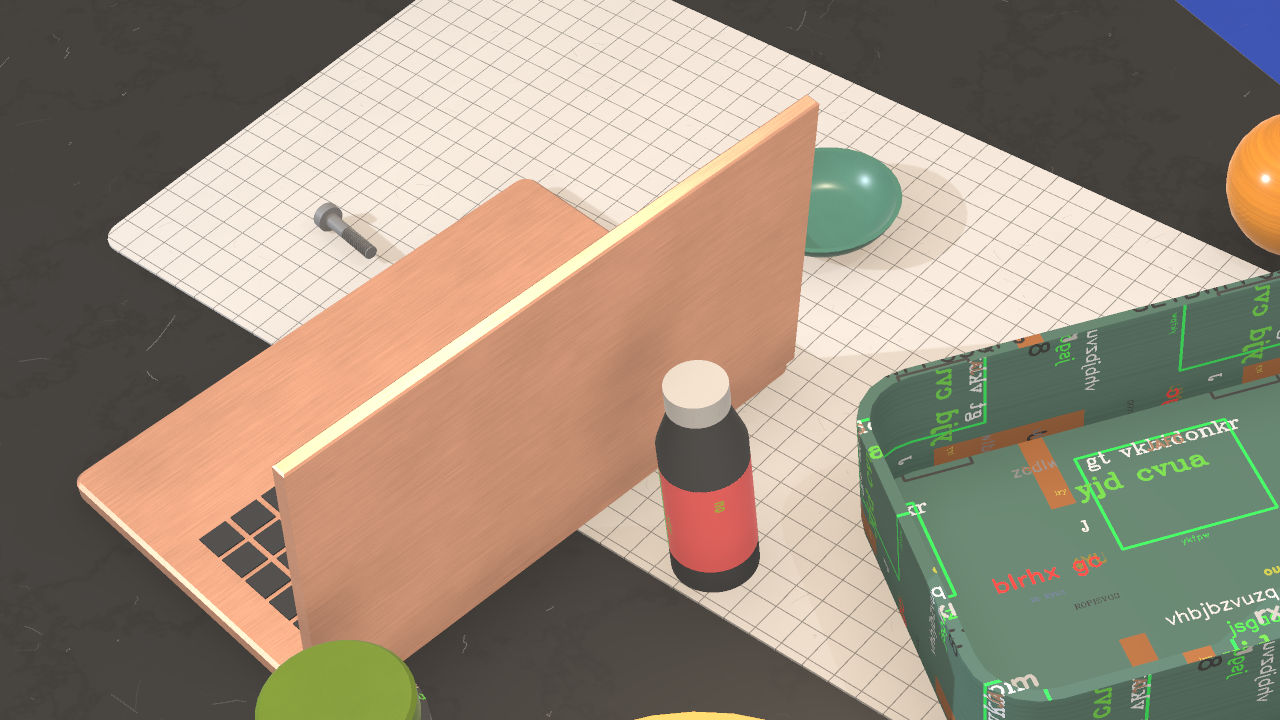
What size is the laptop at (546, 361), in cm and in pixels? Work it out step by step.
Physical span ≈ 35.4 cm
Opposite edges: (192, 599), (810, 185)
Span in the image = √((810 − 192)² + (599 − 185)²) = 744 px
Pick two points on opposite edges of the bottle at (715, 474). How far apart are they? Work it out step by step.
Physical span ≈ 4.2 cm
Opposite edges: (660, 481), (751, 471)
Span in the image = √((751 − 660)² + (481 − 471)²) = 92 px
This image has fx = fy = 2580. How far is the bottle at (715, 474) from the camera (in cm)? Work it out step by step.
Distance = focal length × physical span / span in the image = 2580 × 4.2 / 92 = 117.8 cm
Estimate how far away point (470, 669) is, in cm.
120.4
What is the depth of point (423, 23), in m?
1.55
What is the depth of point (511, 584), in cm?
123.8
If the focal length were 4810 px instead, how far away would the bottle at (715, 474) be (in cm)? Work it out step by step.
Distance = focal length × physical span / span in the image = 4810 × 4.2 / 92 = 219.6 cm
